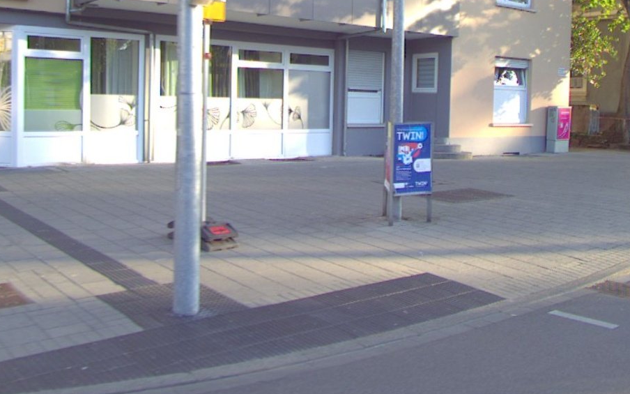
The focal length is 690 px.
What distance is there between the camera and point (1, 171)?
11.8m

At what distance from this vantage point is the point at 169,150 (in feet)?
47.8

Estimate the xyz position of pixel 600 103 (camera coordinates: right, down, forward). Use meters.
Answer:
(9.84, -3.14, 24.34)

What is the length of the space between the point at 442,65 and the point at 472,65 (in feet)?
2.81

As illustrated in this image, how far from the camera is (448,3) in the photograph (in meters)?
17.0

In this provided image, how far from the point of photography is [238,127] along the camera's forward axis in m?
15.6

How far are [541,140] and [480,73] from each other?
11.0ft

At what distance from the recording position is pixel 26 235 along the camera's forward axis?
7281 mm

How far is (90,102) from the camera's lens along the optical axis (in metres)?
13.3

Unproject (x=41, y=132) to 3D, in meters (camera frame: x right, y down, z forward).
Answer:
(-5.18, -1.15, 12.76)

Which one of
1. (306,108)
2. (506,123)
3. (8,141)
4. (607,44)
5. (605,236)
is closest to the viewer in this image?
(605,236)

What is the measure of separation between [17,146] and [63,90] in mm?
1348

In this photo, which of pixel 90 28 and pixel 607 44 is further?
pixel 607 44

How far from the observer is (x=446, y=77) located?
17.8 meters

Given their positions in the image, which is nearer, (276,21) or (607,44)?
(276,21)

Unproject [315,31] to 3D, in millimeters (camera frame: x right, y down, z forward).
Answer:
(9, -3849, 16433)

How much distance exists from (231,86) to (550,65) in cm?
1028

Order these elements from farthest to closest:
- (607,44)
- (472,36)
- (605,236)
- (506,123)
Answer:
1. (607,44)
2. (506,123)
3. (472,36)
4. (605,236)

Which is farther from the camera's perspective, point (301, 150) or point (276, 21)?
point (301, 150)

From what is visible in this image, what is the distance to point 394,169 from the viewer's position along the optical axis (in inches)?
344

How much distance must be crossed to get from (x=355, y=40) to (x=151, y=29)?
5640mm

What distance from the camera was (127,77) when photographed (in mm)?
14189

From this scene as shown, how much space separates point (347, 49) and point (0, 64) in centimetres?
811
